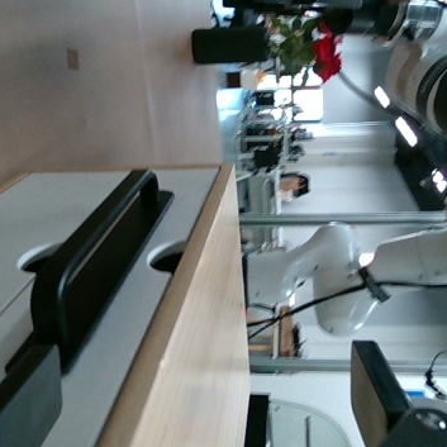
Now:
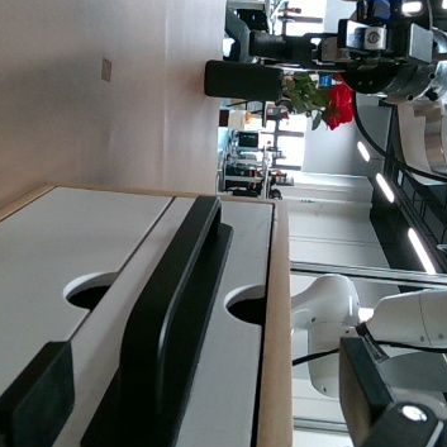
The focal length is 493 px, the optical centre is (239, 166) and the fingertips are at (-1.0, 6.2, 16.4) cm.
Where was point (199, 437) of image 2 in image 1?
[96, 357]
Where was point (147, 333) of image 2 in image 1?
[49, 285]
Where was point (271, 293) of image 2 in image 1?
[189, 246]
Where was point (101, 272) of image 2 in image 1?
[52, 244]
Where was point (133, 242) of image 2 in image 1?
[83, 215]
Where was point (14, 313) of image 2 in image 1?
out of view
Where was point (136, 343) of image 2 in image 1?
[40, 293]
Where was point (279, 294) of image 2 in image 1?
[195, 246]
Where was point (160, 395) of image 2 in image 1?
[65, 329]
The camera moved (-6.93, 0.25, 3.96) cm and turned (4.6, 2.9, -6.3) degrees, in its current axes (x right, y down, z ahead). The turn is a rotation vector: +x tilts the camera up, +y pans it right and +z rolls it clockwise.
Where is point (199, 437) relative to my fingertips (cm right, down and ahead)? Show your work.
In image 1: (96, 357)
Lens distortion: small
Without the rotation = (96, 357) rotated by (-4.6, -2.9, 6.3) degrees = (40, 388)
Disparity in x = 40 - 199 = -159 px
Pixels from centre = 40 - 239 = -199 px
Depth = (focal length * move right - pixels from centre * move ahead) / disparity = (493 * (-6.93) - (-199) * 3.96) / (-159) = (-3416.49 - (-788.04)) / (-159) = -2628.45 / (-159) = 16.5 cm
Right of the camera = (x - centre x) * depth / focal length = (199 - 239) * 16.5 / 493 = -1.3 cm
Down from the camera = (y - centre y) * depth / focal length = (437 - 166) * 16.5 / 493 = 9.1 cm
Offset = (right, down, depth) - fingertips = (-1.3, 9.1, 16.5) - (-1.0, 6.2, 16.4) = (-0.3, 2.9, 0.1) cm
Would the fingertips close on that exact spot? no
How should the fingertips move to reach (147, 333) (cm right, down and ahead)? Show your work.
In image 1: (49, 285)
Lens distortion: small
Without the rotation = (49, 285) rotated by (-4.6, -2.9, 6.3) degrees = (0, 307)
Disparity in x = 0 - 147 = -147 px
Pixels from centre = 0 - 239 = -239 px
Depth = (focal length * move right - pixels from centre * move ahead) / disparity = (493 * (-6.93) - (-239) * 3.96) / (-147) = (-3416.49 - (-946.44)) / (-147) = -2470.05 / (-147) = 16.8 cm
Right of the camera = (x - centre x) * depth / focal length = (147 - 239) * 16.8 / 493 = -3.1 cm
Down from the camera = (y - centre y) * depth / focal length = (333 - 166) * 16.8 / 493 = 5.7 cm
Offset = (right, down, depth) - fingertips = (-3.1, 5.7, 16.8) - (-1.0, 6.2, 16.4) = (-2.1, -0.5, 0.4) cm
Would the fingertips close on that exact spot? maybe
